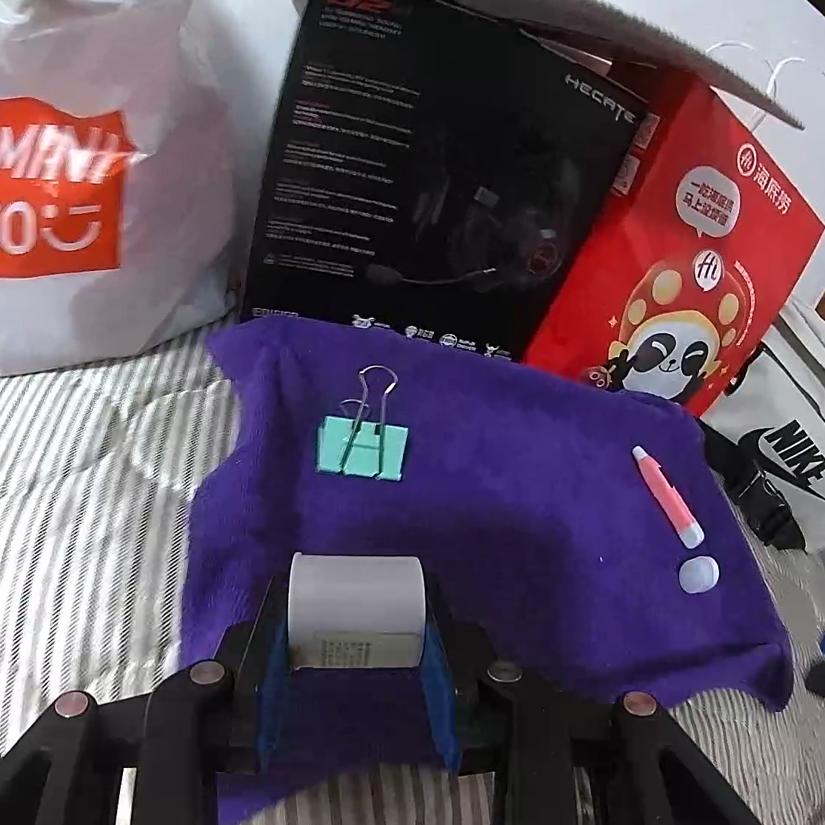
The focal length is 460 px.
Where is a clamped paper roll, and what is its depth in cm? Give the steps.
Position in the image: (354, 612)
Edges: (288, 610), (425, 613)
Span in pixels = sqrt((425 - 288)^2 + (613 - 610)^2) = 137 px
Real span ≈ 3.1 cm
Distance from the camera = focal length * real span / span in pixels = 460 * 3.1 / 137 = 10.4 cm
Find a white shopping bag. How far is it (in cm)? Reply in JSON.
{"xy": [58, 214], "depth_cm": 13.4}
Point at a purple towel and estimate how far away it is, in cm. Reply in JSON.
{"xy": [523, 498], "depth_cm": 24.3}
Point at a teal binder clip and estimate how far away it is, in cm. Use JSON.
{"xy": [358, 448], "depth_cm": 21.7}
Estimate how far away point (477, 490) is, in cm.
23.8
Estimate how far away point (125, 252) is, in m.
0.17
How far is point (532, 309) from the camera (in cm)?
28.8
